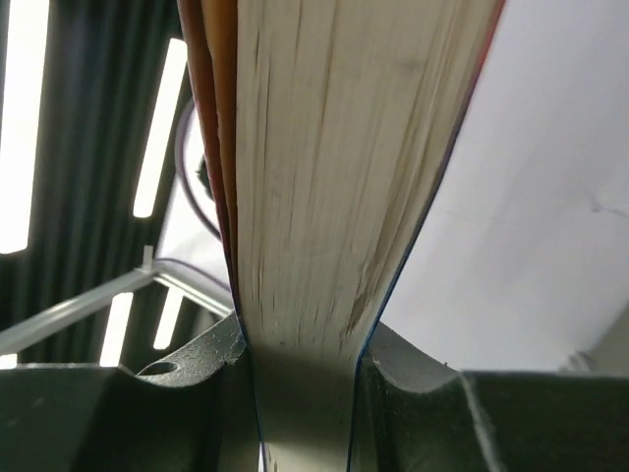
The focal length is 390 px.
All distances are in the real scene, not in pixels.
the spot at [618, 195] → the spot at [90, 299] length:
104.8 cm
the spot at [504, 290] → the spot at [534, 175] length:
22.4 cm
the spot at [80, 445] → the spot at [565, 220] length:
80.1 cm
greater camera distance (the spot at [534, 175], the spot at [200, 351]):
the spot at [534, 175]
the spot at [565, 220] z distance from camera:
67.9 cm
camera-to-spot at [618, 195] distance:
64.4 cm
